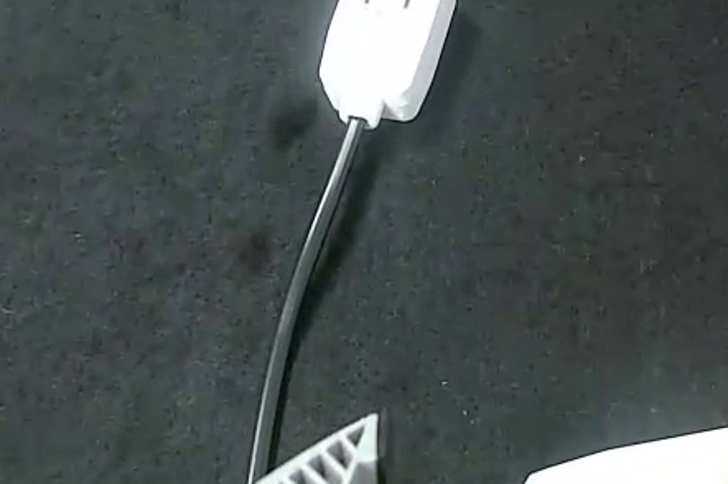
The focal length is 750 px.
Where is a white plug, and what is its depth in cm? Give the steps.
Pixel: (394, 12)
Endpoints: (332, 17), (441, 51)
Size in pixels = √((441 − 332)² + (51 − 17)²) = 114 px
Actual size ≈ 3.2 cm
Depth = focal length × actual size ÷ size in pixels = 750 × 3.2 ÷ 114 = 21.1 cm
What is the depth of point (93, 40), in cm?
24.1
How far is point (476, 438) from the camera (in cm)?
18.3
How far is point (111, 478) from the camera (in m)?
0.190
